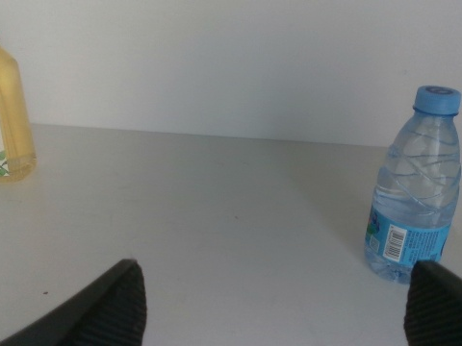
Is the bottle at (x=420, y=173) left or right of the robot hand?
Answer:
right
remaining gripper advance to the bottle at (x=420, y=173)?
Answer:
8.4 inches
